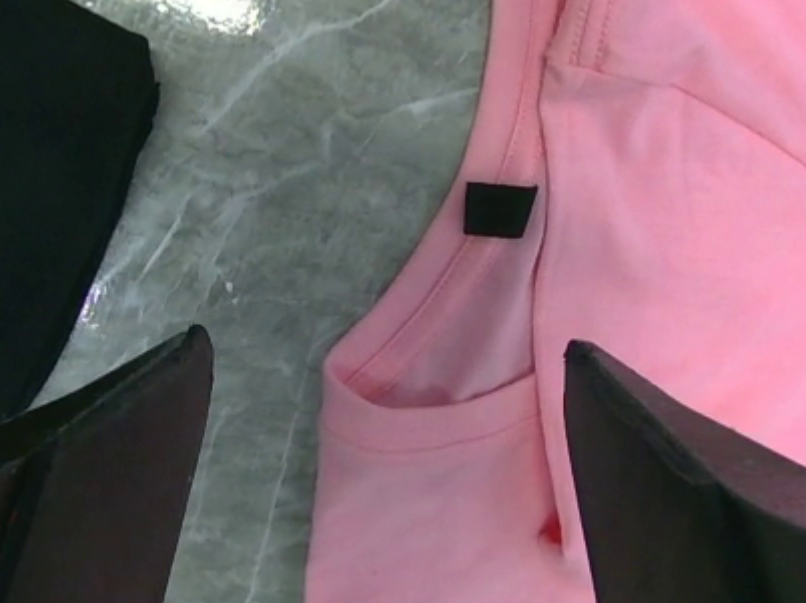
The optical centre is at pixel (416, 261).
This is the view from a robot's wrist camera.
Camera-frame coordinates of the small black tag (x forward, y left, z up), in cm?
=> [23.4, -2.4, 1.5]
